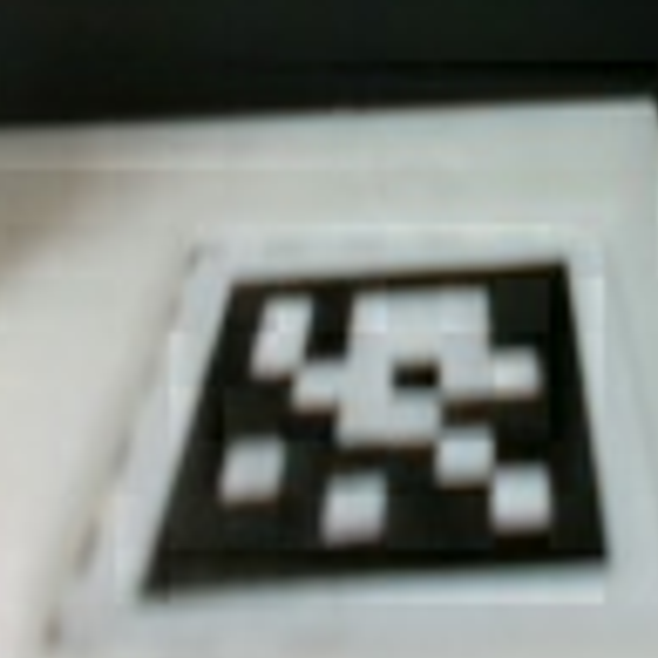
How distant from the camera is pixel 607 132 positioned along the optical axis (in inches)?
3.30

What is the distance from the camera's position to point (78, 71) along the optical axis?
0.09 m

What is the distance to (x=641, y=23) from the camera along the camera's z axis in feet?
0.27

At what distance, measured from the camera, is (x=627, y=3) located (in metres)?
0.08

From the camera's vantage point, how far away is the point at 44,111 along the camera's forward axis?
0.294 ft

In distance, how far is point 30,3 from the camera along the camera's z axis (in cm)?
8.8

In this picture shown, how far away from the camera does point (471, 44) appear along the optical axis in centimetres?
8.4
